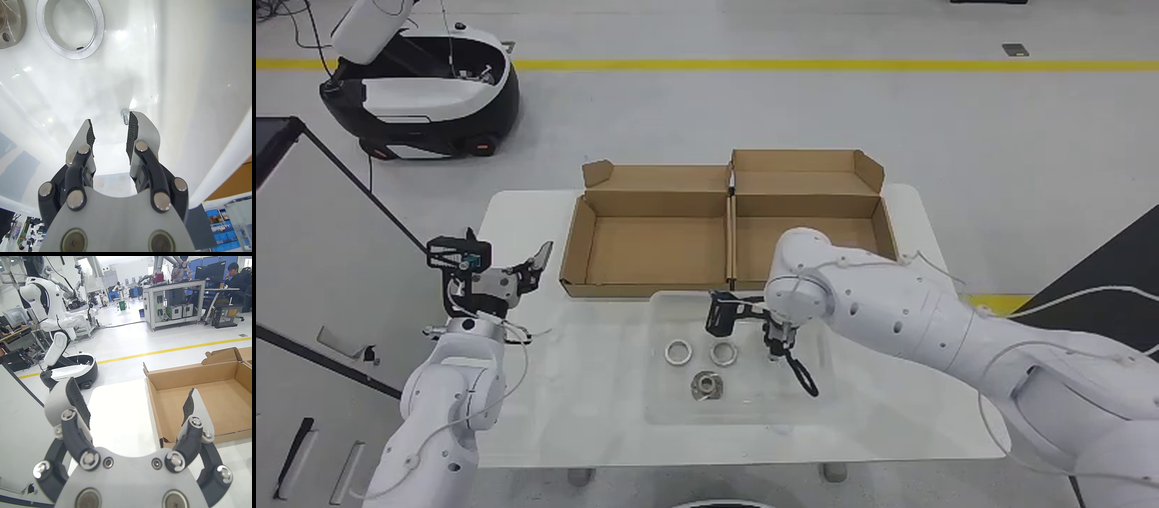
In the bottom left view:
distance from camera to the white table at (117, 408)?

About 15.6 in

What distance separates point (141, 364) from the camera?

About 73.9 in

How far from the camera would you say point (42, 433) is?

About 20.0 in

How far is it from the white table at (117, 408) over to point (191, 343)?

About 87.0 in

